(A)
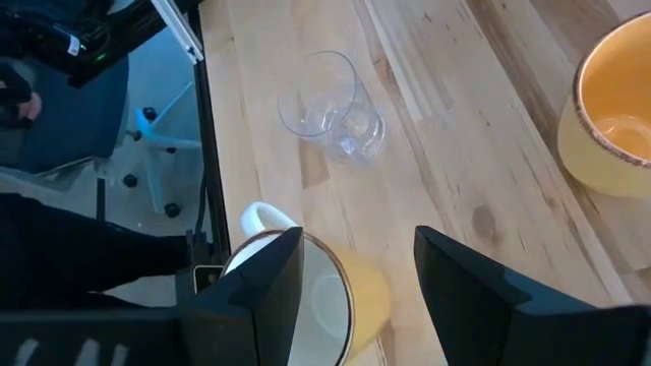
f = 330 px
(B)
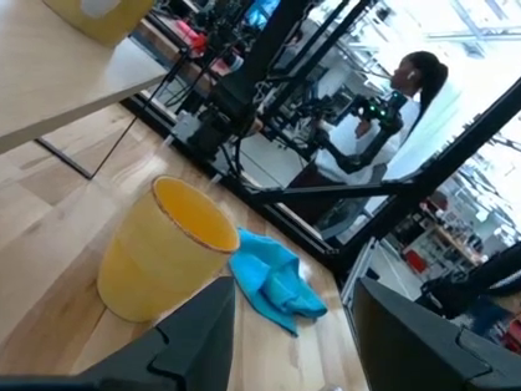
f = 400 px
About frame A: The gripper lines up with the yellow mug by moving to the right.
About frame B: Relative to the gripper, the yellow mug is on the left.
